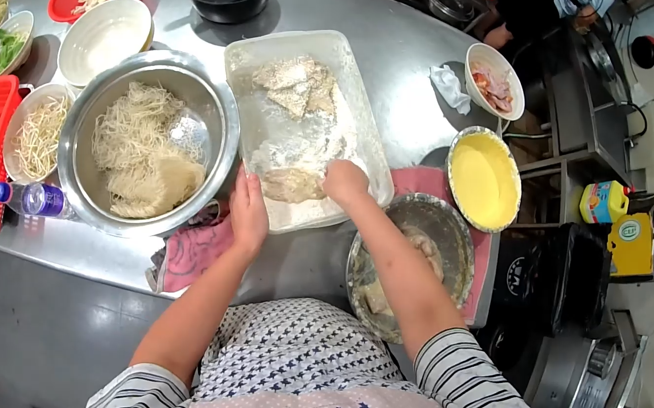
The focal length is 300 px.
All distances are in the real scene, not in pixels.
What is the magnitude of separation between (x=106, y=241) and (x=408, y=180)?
661 millimetres

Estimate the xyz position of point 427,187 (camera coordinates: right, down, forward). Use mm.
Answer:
(228, -38, 664)

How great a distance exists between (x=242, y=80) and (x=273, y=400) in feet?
1.902

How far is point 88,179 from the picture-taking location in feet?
1.441

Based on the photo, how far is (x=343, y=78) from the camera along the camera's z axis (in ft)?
1.946

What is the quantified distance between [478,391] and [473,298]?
522mm

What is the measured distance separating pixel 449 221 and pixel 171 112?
1.977 ft

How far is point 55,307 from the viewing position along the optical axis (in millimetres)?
1009

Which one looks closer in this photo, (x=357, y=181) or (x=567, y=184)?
(x=357, y=181)

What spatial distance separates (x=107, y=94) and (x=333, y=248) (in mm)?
585

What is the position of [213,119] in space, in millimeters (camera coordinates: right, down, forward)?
(-222, -173, 561)

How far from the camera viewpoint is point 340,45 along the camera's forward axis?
562mm

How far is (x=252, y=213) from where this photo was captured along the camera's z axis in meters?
0.444

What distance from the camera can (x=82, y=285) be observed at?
1.055 metres

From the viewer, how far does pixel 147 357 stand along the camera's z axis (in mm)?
272

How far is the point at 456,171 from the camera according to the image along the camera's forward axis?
26.10 inches

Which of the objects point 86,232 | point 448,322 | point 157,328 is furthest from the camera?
point 86,232

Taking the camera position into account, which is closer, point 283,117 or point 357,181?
point 357,181

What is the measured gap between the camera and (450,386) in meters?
0.249

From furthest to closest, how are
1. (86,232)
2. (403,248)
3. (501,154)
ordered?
(501,154) > (86,232) > (403,248)

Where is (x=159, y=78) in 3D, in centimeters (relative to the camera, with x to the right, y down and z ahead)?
(-31.8, -25.5, 49.1)

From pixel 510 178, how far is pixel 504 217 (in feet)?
0.346

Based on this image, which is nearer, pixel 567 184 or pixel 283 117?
pixel 283 117
